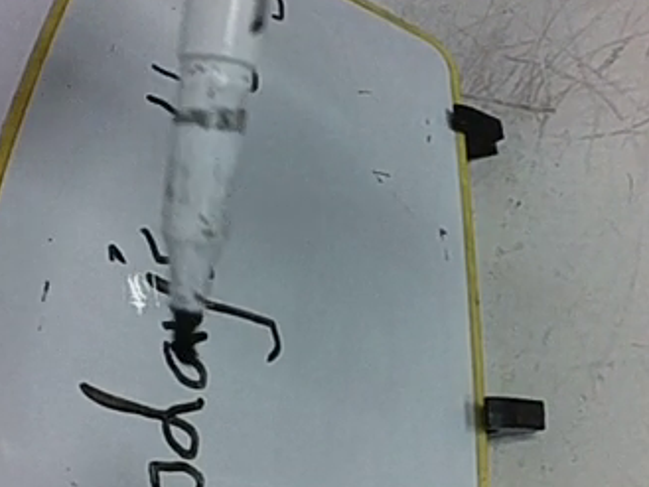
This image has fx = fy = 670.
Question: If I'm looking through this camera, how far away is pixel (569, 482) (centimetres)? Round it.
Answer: 26

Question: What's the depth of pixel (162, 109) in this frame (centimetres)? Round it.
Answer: 24

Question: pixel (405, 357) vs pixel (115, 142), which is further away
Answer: pixel (405, 357)

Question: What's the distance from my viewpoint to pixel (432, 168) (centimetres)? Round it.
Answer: 32

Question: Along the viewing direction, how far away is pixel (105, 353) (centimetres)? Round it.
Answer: 20

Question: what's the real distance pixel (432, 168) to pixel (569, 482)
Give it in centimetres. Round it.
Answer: 16

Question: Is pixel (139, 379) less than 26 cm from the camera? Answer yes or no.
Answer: yes

